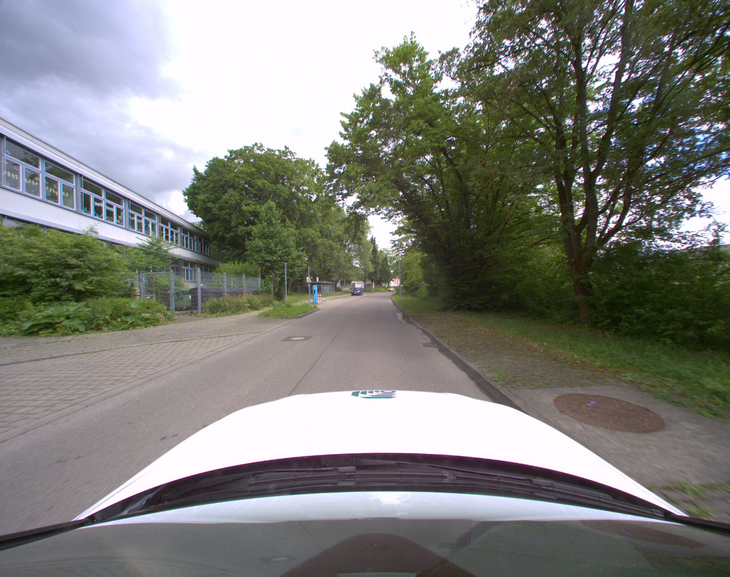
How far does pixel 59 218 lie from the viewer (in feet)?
53.4

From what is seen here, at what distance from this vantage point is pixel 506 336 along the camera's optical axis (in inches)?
281

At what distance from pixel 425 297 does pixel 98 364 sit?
80.1 feet

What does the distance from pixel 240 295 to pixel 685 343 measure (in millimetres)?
17756

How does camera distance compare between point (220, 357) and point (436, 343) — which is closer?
point (220, 357)

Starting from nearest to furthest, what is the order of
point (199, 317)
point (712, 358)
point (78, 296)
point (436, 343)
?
point (712, 358)
point (436, 343)
point (78, 296)
point (199, 317)

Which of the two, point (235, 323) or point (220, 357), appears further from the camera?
point (235, 323)

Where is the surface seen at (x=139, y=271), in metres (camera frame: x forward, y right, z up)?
(16.09, -13.57, 0.87)

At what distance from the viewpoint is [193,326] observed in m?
10.3

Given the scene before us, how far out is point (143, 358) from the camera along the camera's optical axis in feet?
19.8

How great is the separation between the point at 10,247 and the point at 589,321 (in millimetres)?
20340

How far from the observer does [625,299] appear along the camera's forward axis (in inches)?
259

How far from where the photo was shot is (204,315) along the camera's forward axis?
43.3 feet

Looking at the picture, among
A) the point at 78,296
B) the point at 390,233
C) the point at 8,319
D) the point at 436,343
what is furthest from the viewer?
the point at 390,233

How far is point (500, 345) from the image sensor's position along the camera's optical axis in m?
6.25

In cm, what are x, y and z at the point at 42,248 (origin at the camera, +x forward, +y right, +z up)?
(940, -1127, 129)

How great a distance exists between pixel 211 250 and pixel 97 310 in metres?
36.9

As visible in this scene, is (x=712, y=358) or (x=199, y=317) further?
(x=199, y=317)

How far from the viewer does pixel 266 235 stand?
2187 centimetres

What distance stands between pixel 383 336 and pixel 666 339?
21.3ft

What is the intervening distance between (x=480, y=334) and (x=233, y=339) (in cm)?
721

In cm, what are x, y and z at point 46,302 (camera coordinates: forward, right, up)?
(928, -1100, -51)

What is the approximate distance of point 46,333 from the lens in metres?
8.24
